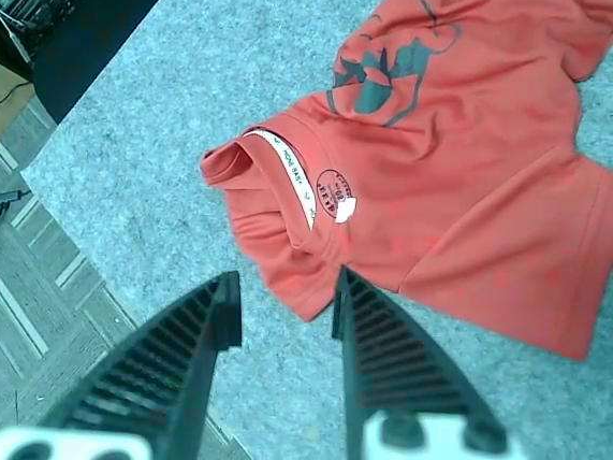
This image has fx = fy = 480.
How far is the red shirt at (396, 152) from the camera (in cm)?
29.1
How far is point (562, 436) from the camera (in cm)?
26.2
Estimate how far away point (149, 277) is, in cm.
36.4
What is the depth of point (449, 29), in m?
0.297
